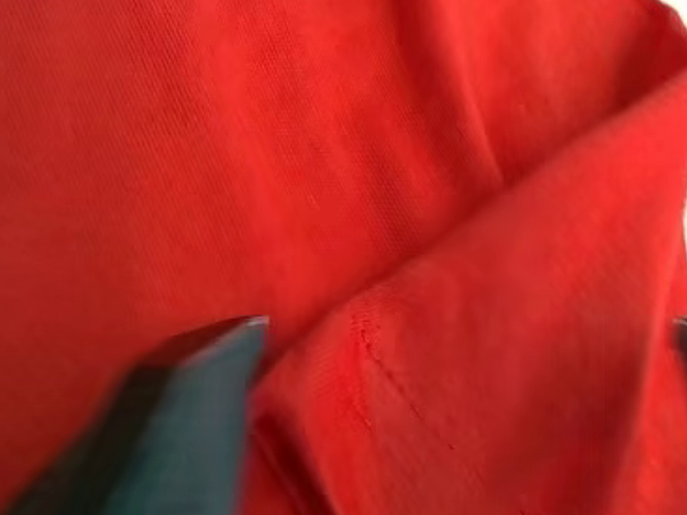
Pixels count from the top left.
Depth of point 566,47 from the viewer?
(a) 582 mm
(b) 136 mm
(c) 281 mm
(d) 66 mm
b
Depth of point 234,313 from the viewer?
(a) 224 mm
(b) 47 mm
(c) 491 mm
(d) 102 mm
d
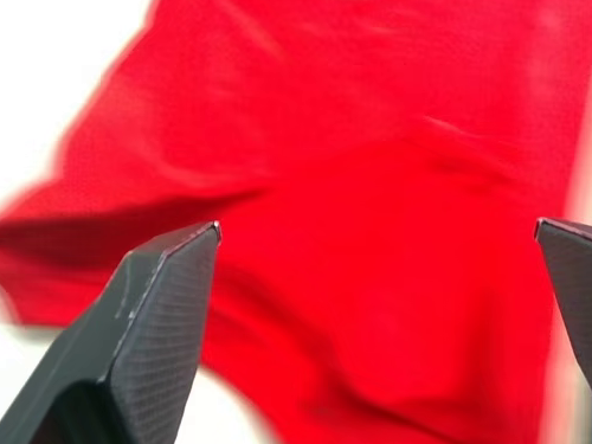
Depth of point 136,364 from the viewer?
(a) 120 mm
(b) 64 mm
b
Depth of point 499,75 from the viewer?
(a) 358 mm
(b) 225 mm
b
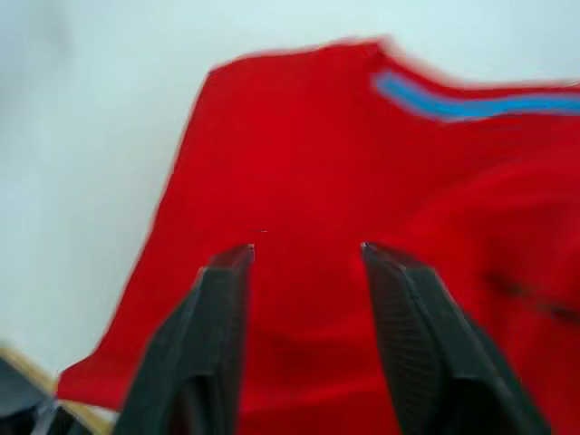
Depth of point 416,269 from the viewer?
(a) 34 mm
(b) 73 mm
b
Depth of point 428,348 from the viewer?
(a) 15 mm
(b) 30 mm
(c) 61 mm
c
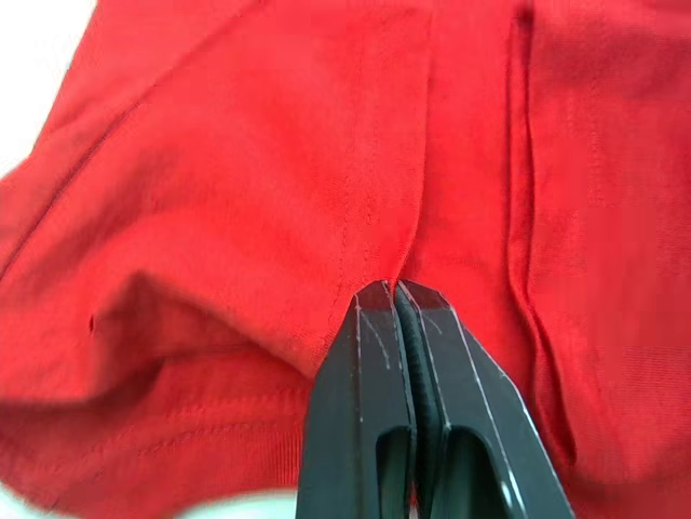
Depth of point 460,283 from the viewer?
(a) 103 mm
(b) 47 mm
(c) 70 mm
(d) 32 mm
a
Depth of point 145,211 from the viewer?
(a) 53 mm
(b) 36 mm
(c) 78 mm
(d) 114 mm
d
